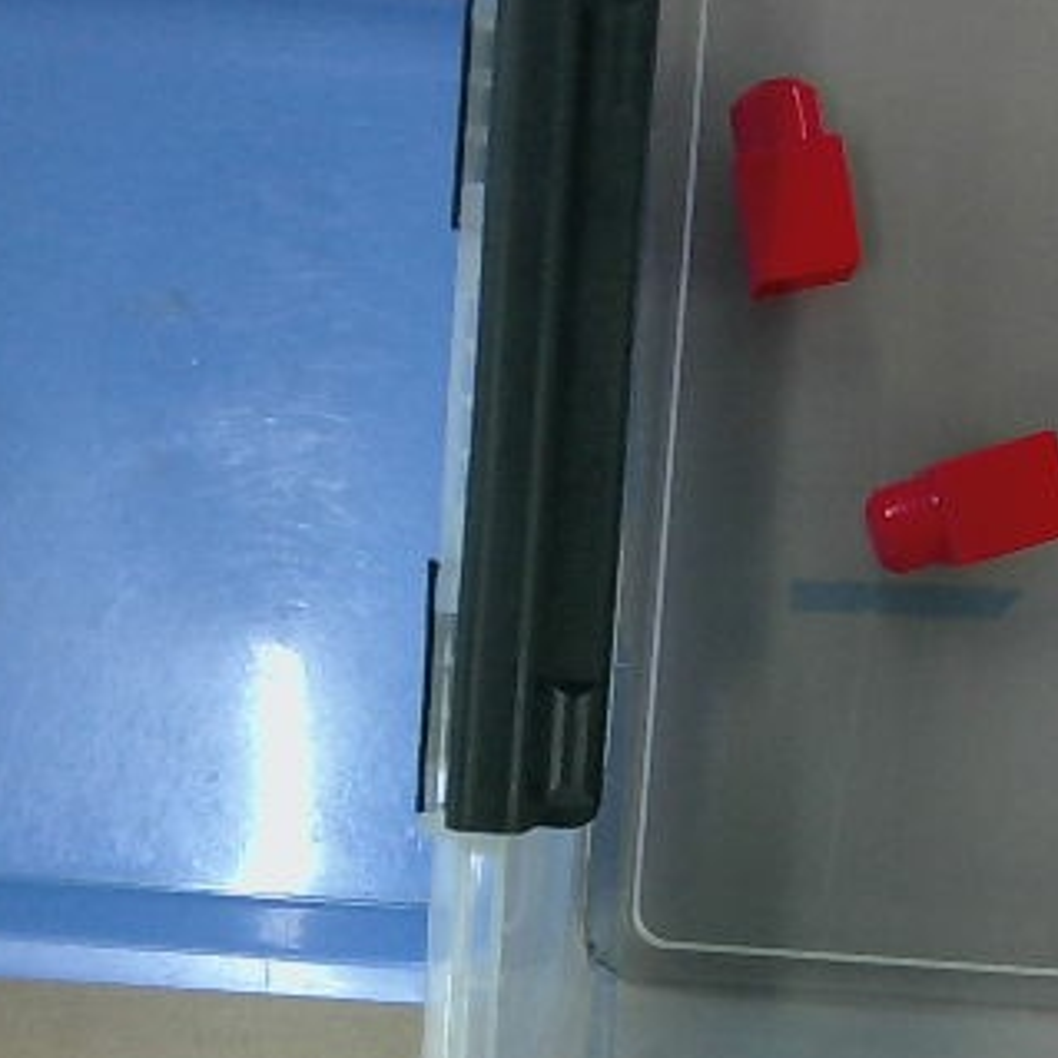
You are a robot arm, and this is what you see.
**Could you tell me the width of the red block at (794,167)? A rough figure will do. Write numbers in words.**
Three centimetres.

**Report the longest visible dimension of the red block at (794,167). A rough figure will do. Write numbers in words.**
Six centimetres.

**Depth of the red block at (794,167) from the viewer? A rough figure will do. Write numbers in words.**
Forty-four centimetres.

